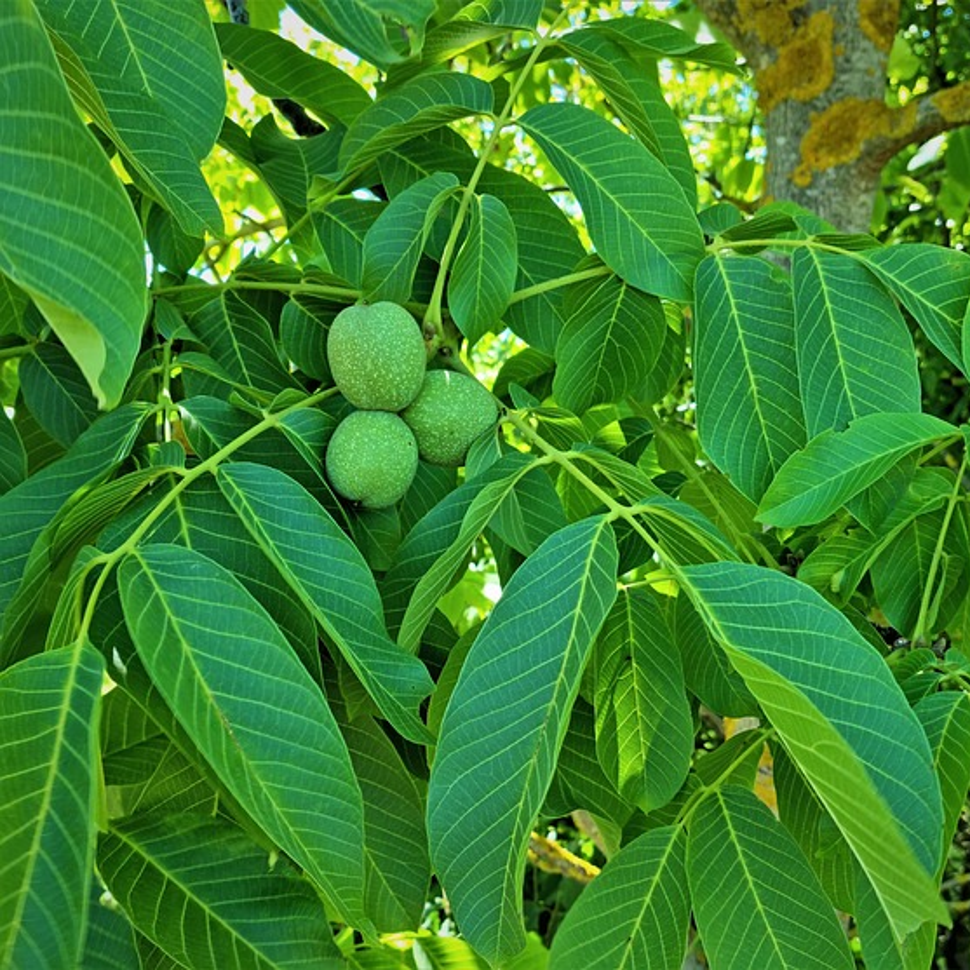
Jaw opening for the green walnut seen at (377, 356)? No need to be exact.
0.04 meters
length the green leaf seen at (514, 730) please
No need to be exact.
0.15 meters
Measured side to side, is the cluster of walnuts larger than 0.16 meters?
No
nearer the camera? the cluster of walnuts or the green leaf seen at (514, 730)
The green leaf
